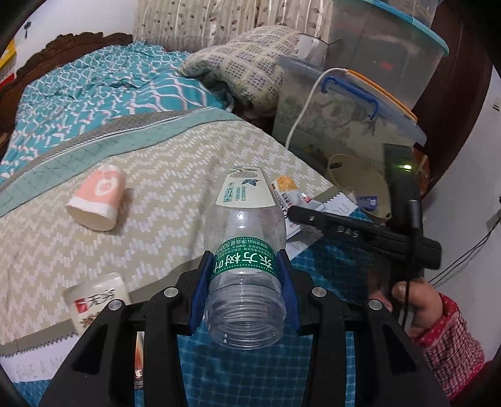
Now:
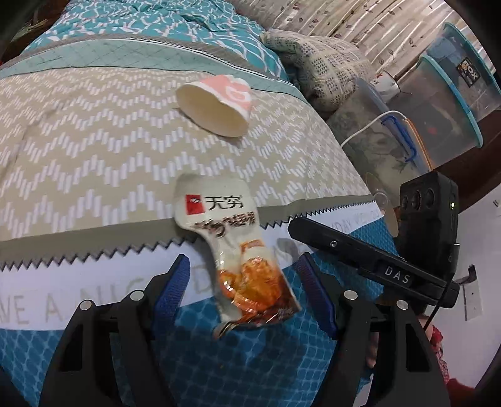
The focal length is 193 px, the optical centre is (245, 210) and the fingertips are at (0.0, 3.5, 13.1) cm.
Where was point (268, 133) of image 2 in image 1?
[158, 196]
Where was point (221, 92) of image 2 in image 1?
[88, 197]
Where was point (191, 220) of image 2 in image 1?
[81, 317]
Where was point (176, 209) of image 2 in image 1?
[71, 312]
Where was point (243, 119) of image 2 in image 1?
[103, 217]
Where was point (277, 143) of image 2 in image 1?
[168, 203]
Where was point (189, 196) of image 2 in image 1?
[77, 301]
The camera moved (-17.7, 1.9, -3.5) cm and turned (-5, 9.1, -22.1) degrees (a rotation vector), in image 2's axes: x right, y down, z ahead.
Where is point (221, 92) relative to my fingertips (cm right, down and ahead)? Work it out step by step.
In image 1: (88, 197)
Lens distortion: too large to triangulate
Depth: about 18.4 cm
Right of the camera: about -2.6 cm
Down from the camera: about -13.1 cm
From the fingertips = (right, down, depth) - fingertips = (-2.6, -13.1, 18.4) - (0.0, 3.5, 13.1) = (-2.6, -16.6, 5.3) cm
If I closed now, would that point be between the fingertips? no
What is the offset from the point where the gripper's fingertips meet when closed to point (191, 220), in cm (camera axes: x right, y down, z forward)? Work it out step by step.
In image 1: (81, 317)
Lens distortion: too large to triangulate
Depth: about 13.0 cm
Right of the camera = (x - centre x) * depth / focal length = (191 - 245) * 13.0 / 193 = -3.6 cm
Down from the camera = (y - centre y) * depth / focal length = (220 - 210) * 13.0 / 193 = 0.7 cm
From the fingertips = (right, down, depth) - fingertips = (-3.6, 0.7, 13.0) - (0.0, 3.5, 13.1) = (-3.6, -2.8, -0.1) cm
If I closed now, would that point be between the fingertips? no
